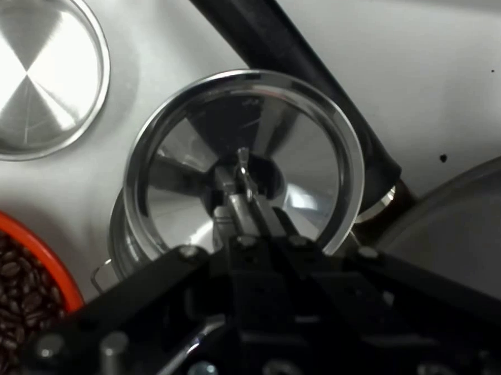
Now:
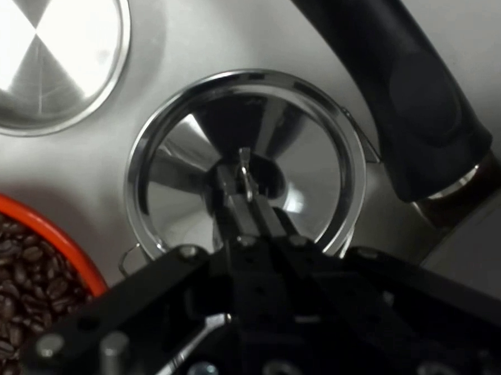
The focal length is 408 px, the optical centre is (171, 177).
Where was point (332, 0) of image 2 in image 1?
[269, 54]
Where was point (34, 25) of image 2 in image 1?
[26, 68]
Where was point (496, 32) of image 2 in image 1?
[407, 90]
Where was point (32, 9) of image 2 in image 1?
[25, 54]
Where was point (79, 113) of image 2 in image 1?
[62, 142]
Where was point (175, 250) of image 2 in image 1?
on the gripper
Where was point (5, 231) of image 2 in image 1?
out of view
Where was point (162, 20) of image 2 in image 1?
[136, 68]
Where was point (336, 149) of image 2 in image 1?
moved
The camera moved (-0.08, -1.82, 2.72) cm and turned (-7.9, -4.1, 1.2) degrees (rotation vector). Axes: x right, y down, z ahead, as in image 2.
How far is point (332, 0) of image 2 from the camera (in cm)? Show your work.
Same point in image 1: (269, 54)
Lens distortion: small
Corrected for the turn = (269, 54) rotated by (7.9, 4.1, -1.2) degrees = (303, -16)
Shift in x = 303 - 332 = -29 px
Pixels from centre = 303 - 171 = 132 px
Depth = (focal length * move right - pixels from centre * move ahead) / shift = (408 * (-0.08) - 132 * 2.72) / (-29) = (-32.64 - 359.04) / (-29) = -391.68 / (-29) = 13.5 cm
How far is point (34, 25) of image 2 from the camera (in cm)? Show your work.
Same point in image 1: (26, 68)
Lens distortion: small
Corrected for the turn = (26, 68) rotated by (7.9, 4.1, -1.2) degrees = (49, 11)
Shift in x = 49 - 34 = 15 px
Pixels from centre = 49 - 171 = -122 px
Depth = (focal length * move right - pixels from centre * move ahead) / shift = (408 * (-0.08) - (-122) * 2.72) / 15 = (-32.64 - (-331.84)) / 15 = 299.2 / 15 = 19.9 cm
